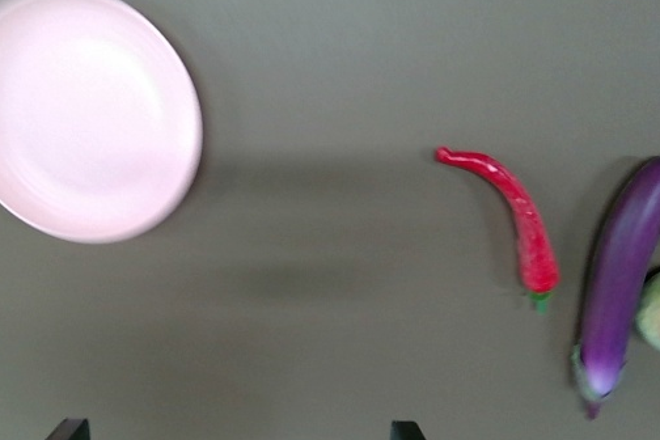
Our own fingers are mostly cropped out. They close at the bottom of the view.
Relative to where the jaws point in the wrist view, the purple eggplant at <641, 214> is 62 millimeters up.
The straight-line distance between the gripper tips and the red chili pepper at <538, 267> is 353 millimeters.
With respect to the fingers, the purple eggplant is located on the right.
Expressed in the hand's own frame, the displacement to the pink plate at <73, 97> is 154 millimeters to the left, 156 millimeters up and 264 millimeters forward.
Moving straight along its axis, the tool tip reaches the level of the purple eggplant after 244 millimeters.
